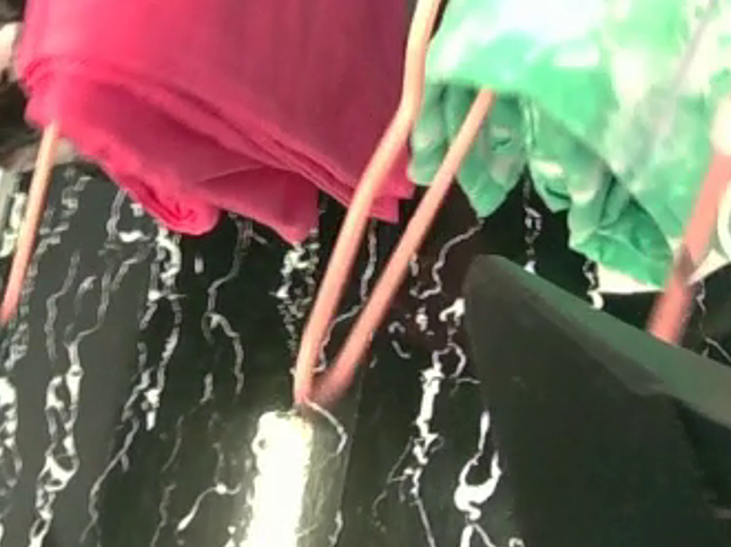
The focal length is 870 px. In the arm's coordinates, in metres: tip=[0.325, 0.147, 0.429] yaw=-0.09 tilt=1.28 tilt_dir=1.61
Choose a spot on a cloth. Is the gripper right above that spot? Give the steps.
Cloth: at (218, 27)
Where the gripper would land: (517, 438)
Gap right in the picture ~ -0.062 m
Gap up in the picture ~ 0.134 m
Picture right, in the arm's axes = (cos(yaw), sin(yaw)) = (cos(-0.09), sin(-0.09)) = (0.996, -0.090)
Picture up, in the arm's axes = (-sin(yaw), cos(yaw)) = (0.090, 0.996)
Move = gap right * picture right + gap up * picture up = -0.062 * (0.996, -0.090) + 0.134 * (0.090, 0.996) = (-0.050, 0.139) m
Target = tip + move = (0.325, 0.147) + (-0.050, 0.139) = (0.275, 0.286) m
Length of the move = sqrt((-0.050)**2 + 0.139**2) = 0.148 m
Lined up (within 0.02 m)? 0.148 >= 0.02, so no
